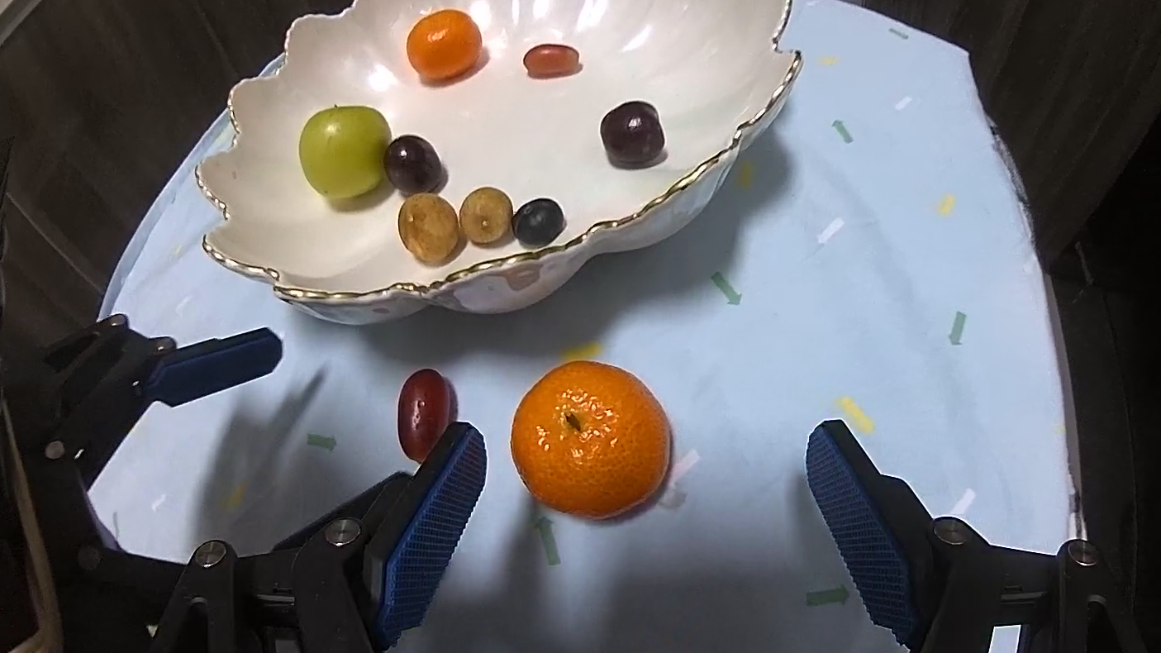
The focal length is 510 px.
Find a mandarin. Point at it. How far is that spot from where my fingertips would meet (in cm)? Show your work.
Where the fingertips would meet: at (649, 431), depth ≈ 12.9 cm
Mandarin: at (591, 438), depth ≈ 13.0 cm
Ahead = object depth - fingertip depth = 13.0 - 12.9 = 0.1 cm
Right of the fingertips ≈ -1.5 cm
Down from the fingertips ≈ 0.3 cm
Distance = √(ahead² + right² + down²) = √(0.1² + (-1.5)² + 0.3²) = 1.5 cm
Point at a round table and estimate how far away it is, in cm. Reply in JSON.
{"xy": [926, 234], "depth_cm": 19.3}
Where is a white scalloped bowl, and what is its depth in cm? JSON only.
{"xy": [250, 200], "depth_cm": 18.2}
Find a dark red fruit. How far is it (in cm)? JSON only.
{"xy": [423, 411], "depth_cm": 15.9}
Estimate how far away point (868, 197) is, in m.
0.207
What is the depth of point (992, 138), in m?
0.216
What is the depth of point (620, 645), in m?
0.126
